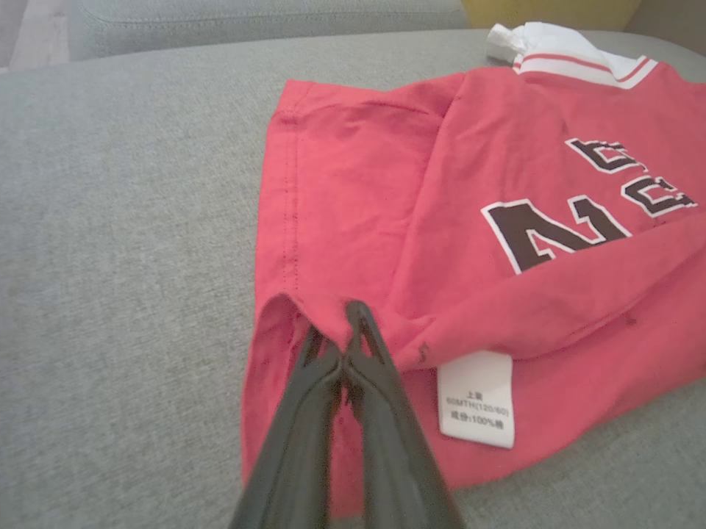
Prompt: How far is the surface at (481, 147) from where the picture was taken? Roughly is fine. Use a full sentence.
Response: From where the picture was taken, the surface at (481, 147) is about 19 cm away.

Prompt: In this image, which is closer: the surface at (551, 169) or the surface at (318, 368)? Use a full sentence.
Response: In this photo, of the surface at (551, 169) and the surface at (318, 368), the one closer to the camera is the surface at (318, 368).

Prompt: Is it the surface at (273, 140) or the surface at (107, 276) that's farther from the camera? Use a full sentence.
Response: Of the surface at (273, 140) and the surface at (107, 276), the camera is farther from the surface at (273, 140).

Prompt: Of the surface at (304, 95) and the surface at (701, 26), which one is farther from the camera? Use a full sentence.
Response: Between the surface at (701, 26) and the surface at (304, 95), the more distant from the lens is the surface at (701, 26).

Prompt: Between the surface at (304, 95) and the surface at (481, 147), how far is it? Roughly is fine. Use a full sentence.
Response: The surface at (481, 147) and the surface at (304, 95) are 11 cm apart.

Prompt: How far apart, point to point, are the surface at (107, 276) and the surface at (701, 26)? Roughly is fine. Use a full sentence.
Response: The direct distance between the surface at (107, 276) and the surface at (701, 26) works out to 92 cm.

